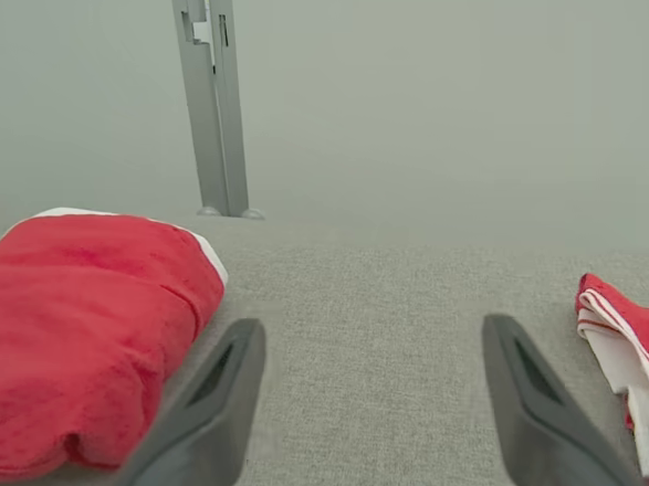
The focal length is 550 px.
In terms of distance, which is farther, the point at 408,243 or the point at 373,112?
the point at 373,112

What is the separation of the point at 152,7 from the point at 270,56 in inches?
6.36

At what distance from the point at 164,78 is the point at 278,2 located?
0.188m

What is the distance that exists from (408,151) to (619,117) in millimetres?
261

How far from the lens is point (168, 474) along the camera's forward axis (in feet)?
0.233

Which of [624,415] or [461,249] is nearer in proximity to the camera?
[624,415]

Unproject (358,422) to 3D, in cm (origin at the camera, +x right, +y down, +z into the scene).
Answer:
(1.7, 8.7, 25.8)

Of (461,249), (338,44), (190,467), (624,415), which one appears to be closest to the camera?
(190,467)

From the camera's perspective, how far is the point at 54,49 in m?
0.771

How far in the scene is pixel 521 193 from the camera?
72.2 cm

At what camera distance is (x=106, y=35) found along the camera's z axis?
748 mm

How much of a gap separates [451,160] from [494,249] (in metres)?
0.317

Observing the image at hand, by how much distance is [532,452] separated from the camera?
0.078m

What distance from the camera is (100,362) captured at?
229 mm

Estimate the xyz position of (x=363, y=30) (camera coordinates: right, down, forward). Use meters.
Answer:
(0.047, -0.257, 0.680)

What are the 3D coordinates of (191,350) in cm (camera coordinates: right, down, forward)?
(-7.4, 6.1, 30.5)

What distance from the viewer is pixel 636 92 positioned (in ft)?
2.115

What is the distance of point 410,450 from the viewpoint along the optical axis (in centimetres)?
24.3

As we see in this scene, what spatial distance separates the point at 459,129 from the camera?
27.79 inches

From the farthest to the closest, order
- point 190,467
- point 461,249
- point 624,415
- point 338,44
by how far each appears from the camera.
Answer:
point 338,44
point 461,249
point 624,415
point 190,467

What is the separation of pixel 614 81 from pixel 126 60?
620 mm

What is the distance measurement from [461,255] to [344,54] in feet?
1.249

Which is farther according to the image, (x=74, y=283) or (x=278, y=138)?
(x=278, y=138)
